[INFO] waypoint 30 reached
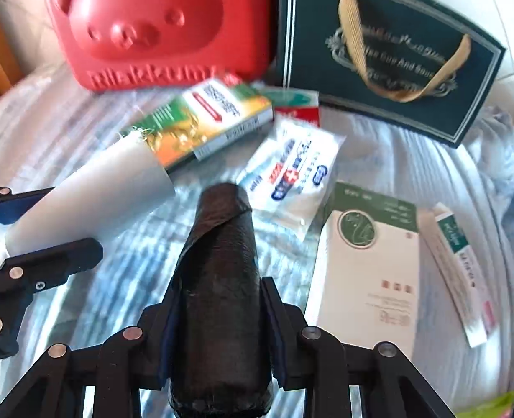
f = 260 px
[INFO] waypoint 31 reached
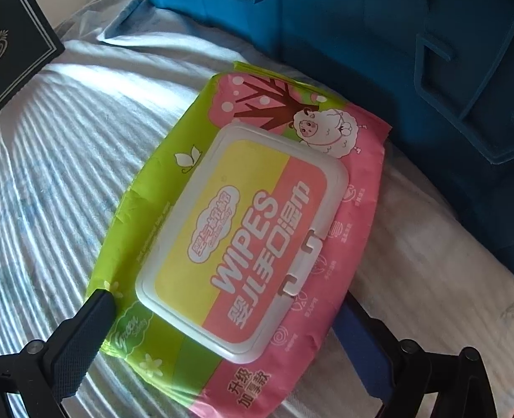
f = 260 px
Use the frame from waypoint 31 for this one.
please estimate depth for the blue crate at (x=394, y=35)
9.1 centimeters
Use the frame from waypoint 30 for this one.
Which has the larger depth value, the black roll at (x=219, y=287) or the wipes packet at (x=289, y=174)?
the wipes packet
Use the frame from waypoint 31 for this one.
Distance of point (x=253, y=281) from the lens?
9.4 centimeters
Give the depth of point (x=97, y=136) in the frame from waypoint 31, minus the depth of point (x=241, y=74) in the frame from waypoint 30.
-11.4 centimeters
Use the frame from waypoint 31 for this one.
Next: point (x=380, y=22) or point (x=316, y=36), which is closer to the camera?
point (x=380, y=22)
